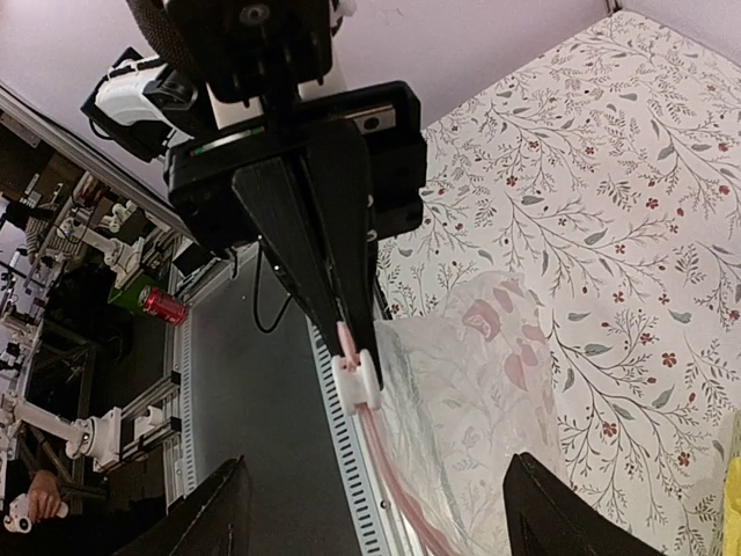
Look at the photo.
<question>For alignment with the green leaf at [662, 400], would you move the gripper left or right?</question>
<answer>right</answer>
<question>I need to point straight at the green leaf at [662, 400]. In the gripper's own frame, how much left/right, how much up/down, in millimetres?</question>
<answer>293 millimetres to the right / 158 millimetres down</answer>
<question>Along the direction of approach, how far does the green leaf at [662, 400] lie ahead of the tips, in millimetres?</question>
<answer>165 millimetres</answer>
